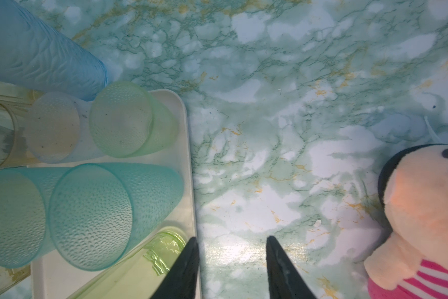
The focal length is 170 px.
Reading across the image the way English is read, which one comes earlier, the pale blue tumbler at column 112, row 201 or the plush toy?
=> The pale blue tumbler
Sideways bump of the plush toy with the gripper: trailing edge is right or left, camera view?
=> Left
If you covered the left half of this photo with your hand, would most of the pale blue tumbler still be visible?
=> No
